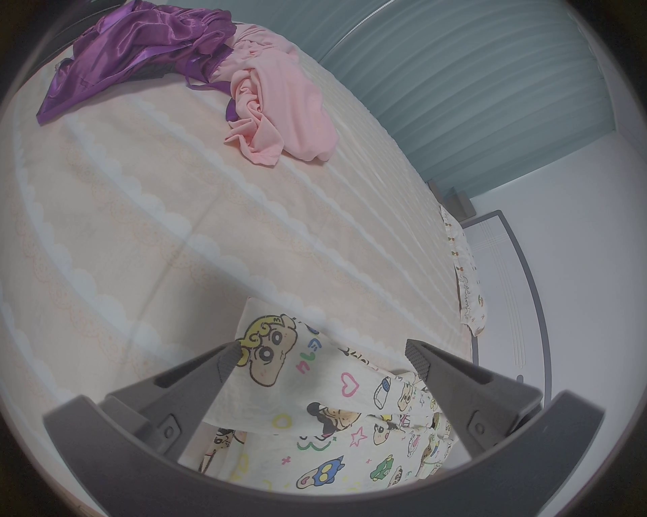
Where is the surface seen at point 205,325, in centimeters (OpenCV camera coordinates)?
(-8.2, 4.7, 10.4)

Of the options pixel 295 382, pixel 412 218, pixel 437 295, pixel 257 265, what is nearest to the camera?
pixel 295 382

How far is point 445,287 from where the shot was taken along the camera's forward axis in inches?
21.07

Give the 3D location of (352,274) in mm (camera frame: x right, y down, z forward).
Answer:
(38, 20, 218)

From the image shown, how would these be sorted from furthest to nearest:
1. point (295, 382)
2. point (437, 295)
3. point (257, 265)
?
point (437, 295) → point (257, 265) → point (295, 382)

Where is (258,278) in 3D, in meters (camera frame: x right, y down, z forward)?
(-0.054, 0.016, 0.142)

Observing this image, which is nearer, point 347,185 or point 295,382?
point 295,382

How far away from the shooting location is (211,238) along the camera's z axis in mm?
125

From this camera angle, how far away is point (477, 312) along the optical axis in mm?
615

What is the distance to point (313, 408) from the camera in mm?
97

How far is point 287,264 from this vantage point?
0.164m

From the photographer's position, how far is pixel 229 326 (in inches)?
4.51

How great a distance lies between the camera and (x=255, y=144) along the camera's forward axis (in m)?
0.164

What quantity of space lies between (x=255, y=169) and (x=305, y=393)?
0.695 ft

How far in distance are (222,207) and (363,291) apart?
0.185 meters

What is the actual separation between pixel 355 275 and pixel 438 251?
1.874 ft

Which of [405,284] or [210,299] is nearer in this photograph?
[210,299]

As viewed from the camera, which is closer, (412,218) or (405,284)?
(405,284)

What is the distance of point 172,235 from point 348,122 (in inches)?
21.74

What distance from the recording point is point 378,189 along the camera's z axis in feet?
1.238

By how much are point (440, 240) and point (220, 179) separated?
843mm

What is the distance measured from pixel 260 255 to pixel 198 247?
52mm

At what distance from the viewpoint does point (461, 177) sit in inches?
47.04
